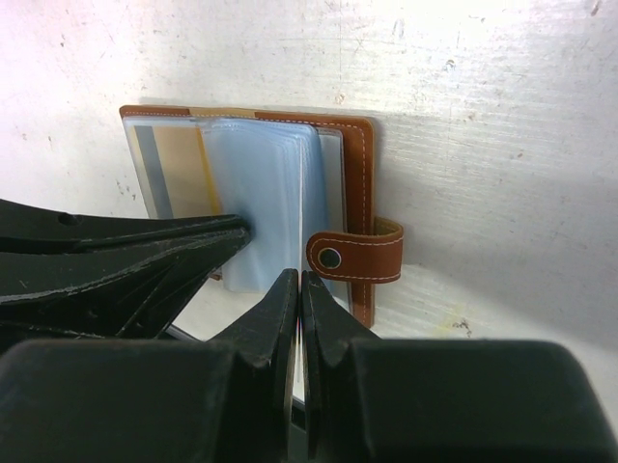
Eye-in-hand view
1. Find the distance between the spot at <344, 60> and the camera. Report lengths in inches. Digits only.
5.6
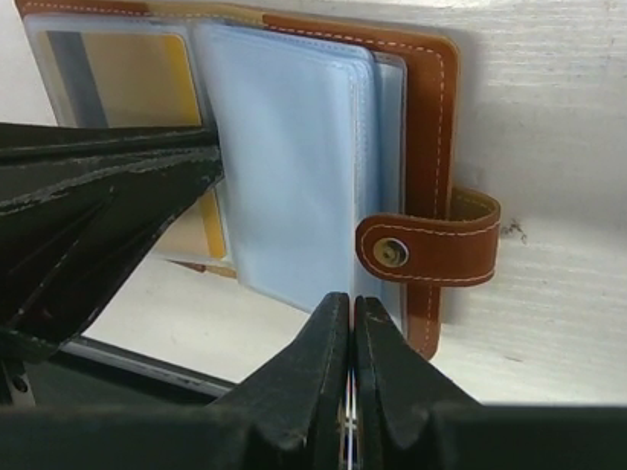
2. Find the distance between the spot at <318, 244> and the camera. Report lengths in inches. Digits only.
7.5
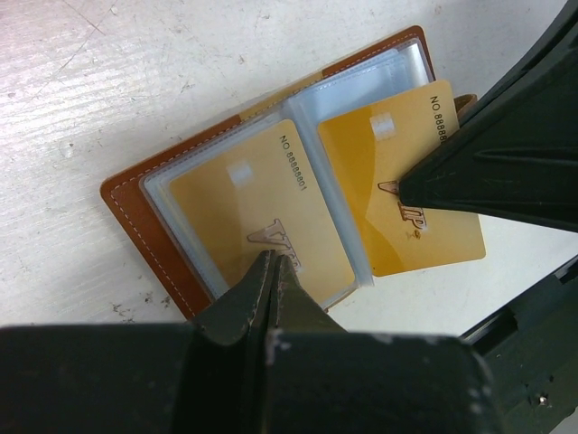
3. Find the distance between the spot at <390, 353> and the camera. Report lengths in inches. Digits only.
1.3
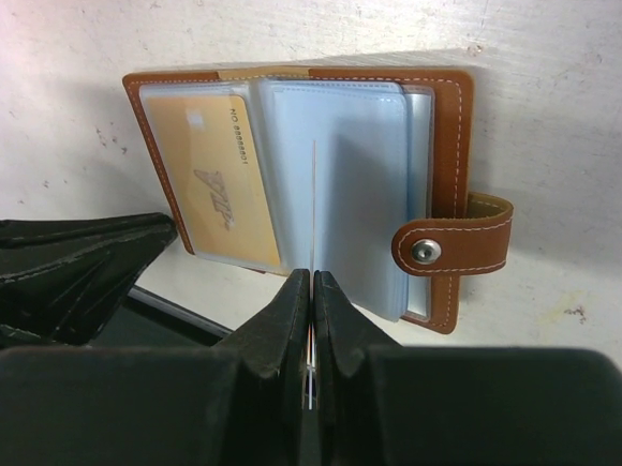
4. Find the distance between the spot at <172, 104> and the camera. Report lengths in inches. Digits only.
7.2
